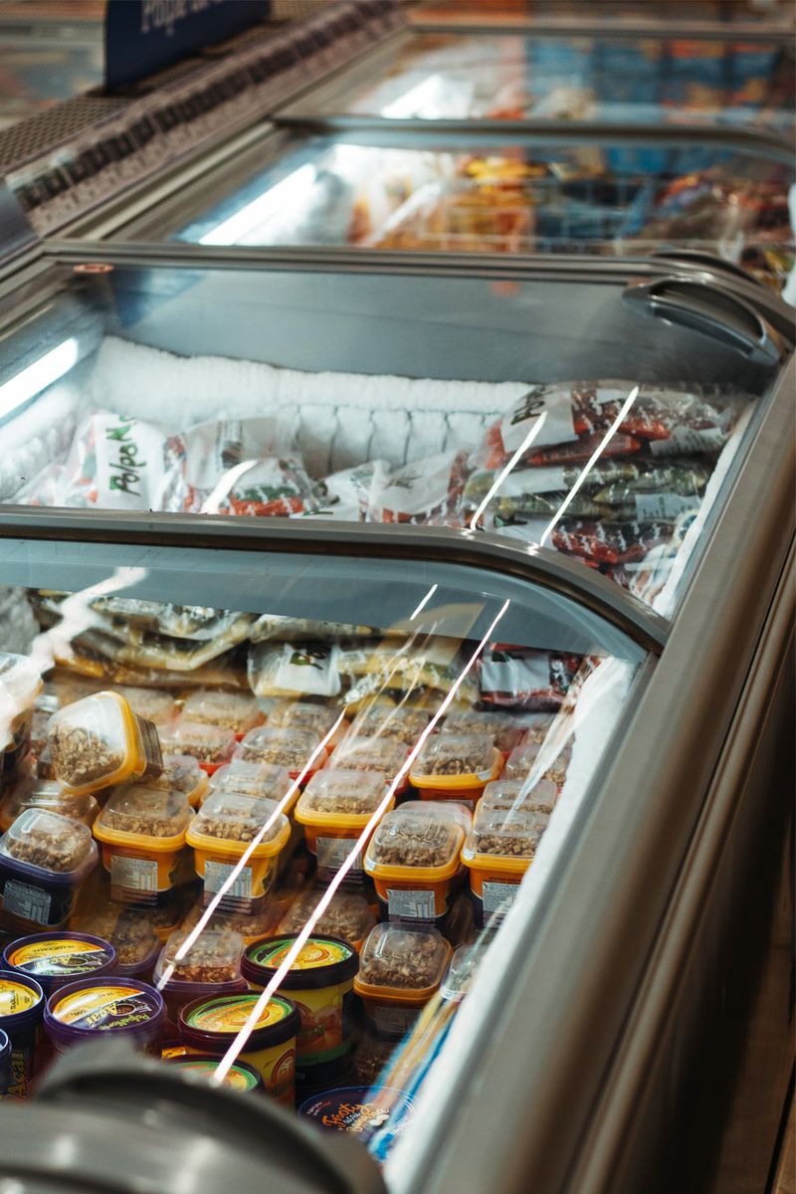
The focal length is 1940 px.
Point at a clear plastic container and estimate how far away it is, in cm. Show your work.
Location: (417, 860)
Endpoints: (401, 921), (431, 801)
Apparent size = √((431 - 401)² + (921 - 801)²) = 124 px
True size ≈ 11.0 cm
Depth = focal length × true size / apparent size = 1940 × 11.0 / 124 = 172.1 cm
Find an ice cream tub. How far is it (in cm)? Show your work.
Location: (311, 998)
Endpoints: (292, 936), (338, 1074)
Apparent size = √((338 - 292)² + (1074 - 936)²) = 145 px
True size ≈ 12.1 cm
Depth = focal length × true size / apparent size = 1940 × 12.1 / 145 = 161.9 cm
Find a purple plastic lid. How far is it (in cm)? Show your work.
Location: (103, 1010)
Endpoints: (44, 1013), (163, 1008)
Apparent size = √((163 - 44)² + (1013 - 1008)²) = 119 px
True size ≈ 9.8 cm
Depth = focal length × true size / apparent size = 1940 × 9.8 / 119 = 159.8 cm
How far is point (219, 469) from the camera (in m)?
2.260
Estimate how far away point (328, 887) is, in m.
1.720
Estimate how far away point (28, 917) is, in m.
1.730
